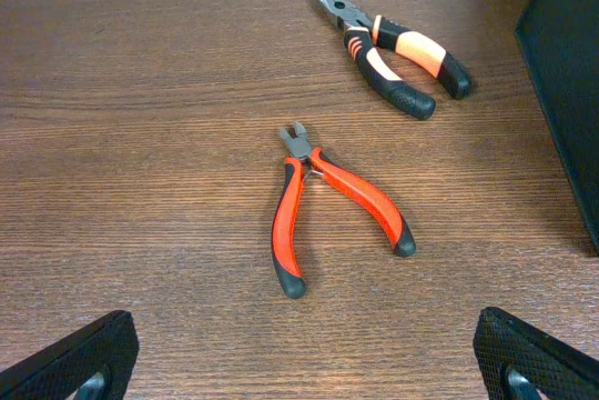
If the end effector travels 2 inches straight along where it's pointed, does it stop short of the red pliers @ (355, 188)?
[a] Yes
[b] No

a

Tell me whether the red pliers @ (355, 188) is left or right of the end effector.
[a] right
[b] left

a

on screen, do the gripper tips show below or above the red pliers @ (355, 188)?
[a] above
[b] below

b

